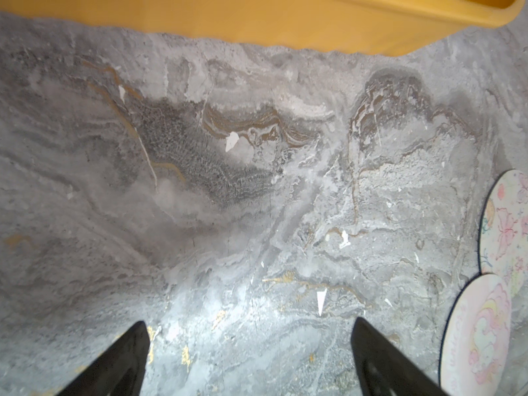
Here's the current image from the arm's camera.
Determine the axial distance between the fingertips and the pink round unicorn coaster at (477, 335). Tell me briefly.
11.2 cm along the approach axis.
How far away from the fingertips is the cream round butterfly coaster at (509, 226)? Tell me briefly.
40.4 cm from the fingertips.
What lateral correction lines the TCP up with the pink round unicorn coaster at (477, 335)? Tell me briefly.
Something like 28.3 cm right.
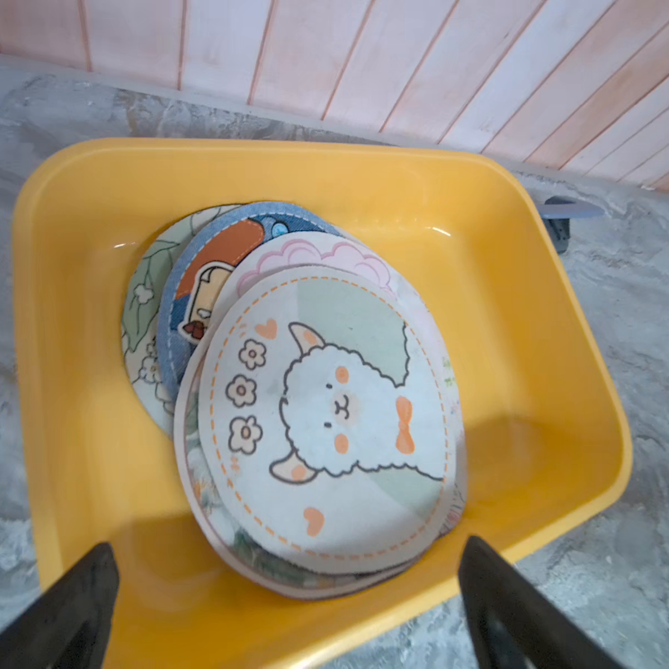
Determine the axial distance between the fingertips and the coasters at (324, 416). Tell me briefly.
12.7 cm along the approach axis.
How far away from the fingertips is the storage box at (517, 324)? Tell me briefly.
28.4 cm from the fingertips.
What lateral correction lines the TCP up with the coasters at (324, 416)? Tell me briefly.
Something like 2.1 cm right.
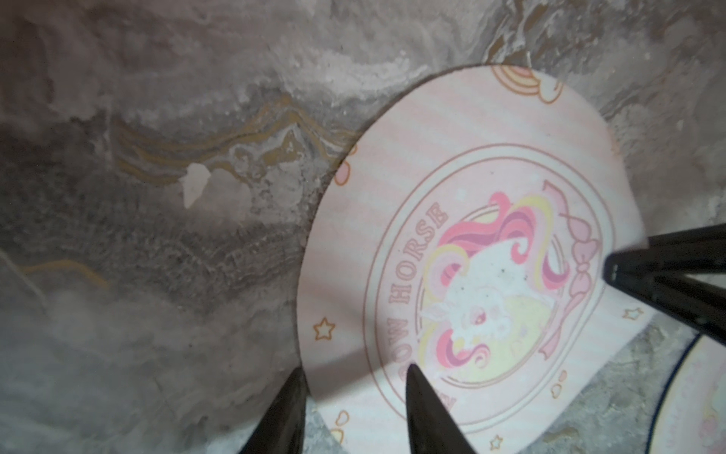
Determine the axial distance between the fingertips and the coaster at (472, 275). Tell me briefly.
2.3 cm along the approach axis.
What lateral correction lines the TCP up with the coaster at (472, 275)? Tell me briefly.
Something like 4.7 cm right.
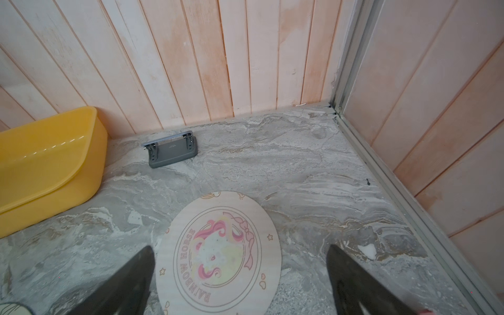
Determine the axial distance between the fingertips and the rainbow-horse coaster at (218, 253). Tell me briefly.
10.9 cm along the approach axis.
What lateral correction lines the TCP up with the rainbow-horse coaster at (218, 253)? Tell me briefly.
Something like 3.8 cm left.
